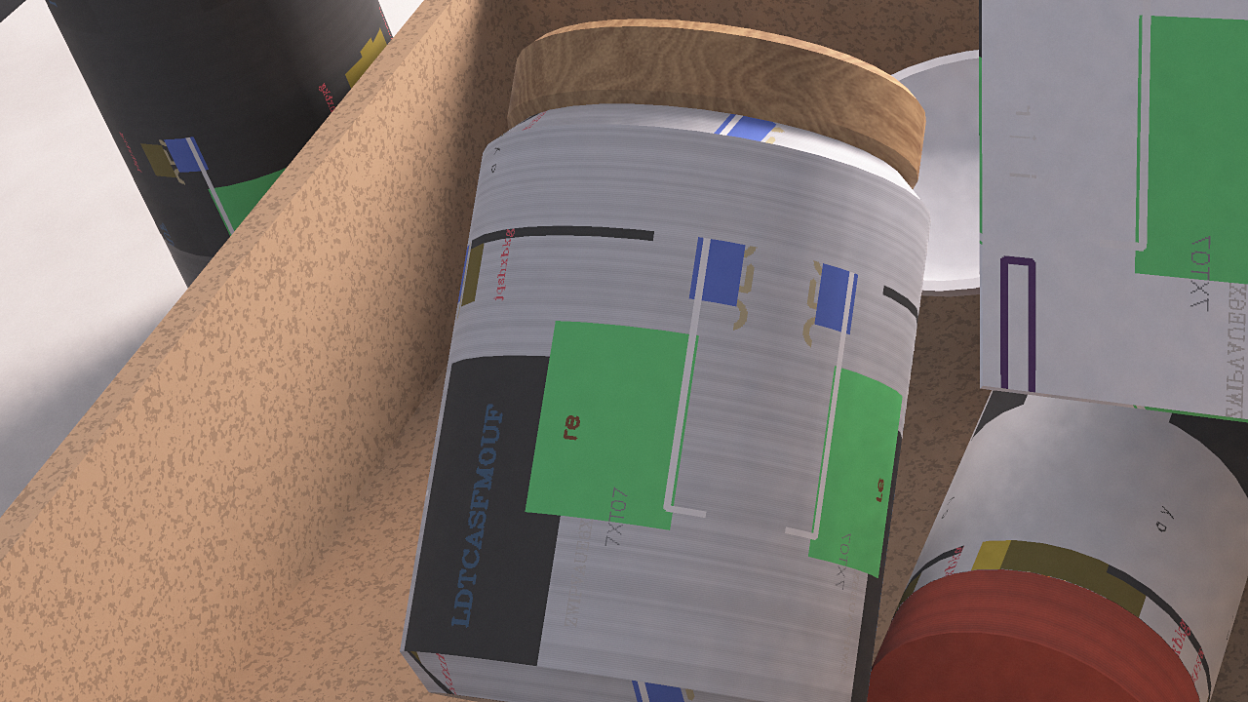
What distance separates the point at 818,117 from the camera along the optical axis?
0.397 metres

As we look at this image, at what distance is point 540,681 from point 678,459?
0.041 metres

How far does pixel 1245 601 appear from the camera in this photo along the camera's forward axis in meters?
0.465

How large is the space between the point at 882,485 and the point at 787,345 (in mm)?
33

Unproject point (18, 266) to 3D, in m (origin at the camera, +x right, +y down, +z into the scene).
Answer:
(-0.182, -0.025, 0.722)

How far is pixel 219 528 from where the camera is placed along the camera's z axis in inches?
20.83

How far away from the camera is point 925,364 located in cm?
55.2

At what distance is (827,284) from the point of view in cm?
39.2

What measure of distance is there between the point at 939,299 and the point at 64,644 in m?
0.218

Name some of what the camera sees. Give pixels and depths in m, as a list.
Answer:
- jar [675,375]: 0.383 m

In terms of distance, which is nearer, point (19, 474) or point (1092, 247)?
point (1092, 247)

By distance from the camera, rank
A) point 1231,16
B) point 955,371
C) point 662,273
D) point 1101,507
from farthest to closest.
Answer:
1. point 955,371
2. point 1101,507
3. point 662,273
4. point 1231,16

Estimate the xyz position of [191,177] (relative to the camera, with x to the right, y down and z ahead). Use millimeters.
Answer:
(-107, -43, 594)

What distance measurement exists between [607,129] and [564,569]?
2.86 inches

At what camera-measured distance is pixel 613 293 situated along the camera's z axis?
0.387m

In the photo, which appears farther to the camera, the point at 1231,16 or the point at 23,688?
the point at 23,688

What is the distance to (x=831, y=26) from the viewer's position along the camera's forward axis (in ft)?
1.950

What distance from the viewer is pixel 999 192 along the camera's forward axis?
36.8 centimetres
